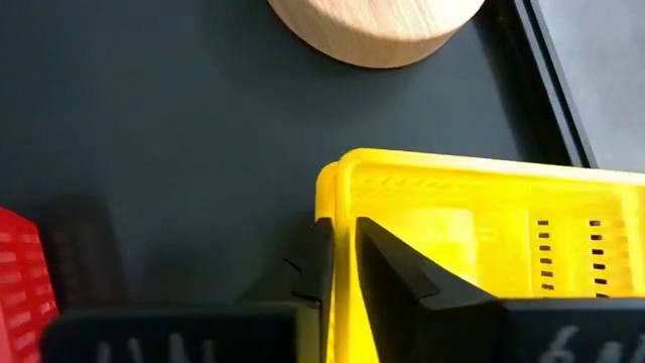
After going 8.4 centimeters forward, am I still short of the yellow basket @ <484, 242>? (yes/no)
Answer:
no
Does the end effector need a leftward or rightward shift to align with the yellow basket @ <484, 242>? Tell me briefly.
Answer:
It's right for the yellow basket @ <484, 242>.
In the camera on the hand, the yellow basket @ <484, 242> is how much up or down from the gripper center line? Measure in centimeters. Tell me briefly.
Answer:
Roughly 3.0 centimeters down.
